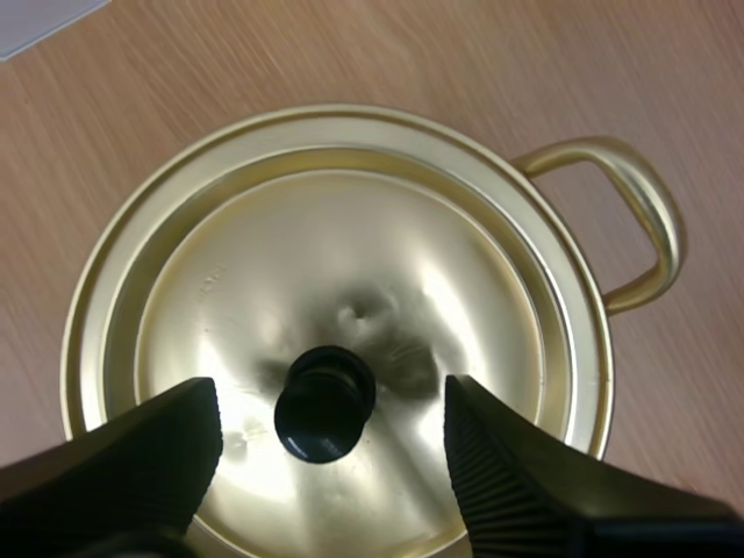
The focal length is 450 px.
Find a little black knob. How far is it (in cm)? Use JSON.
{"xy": [323, 403], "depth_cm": 11.4}
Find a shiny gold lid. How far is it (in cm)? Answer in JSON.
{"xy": [349, 267], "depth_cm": 14.3}
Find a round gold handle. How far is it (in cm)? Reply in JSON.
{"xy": [659, 215], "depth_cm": 11.2}
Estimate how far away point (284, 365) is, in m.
0.144
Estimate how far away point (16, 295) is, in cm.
21.0
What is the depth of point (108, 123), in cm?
20.7
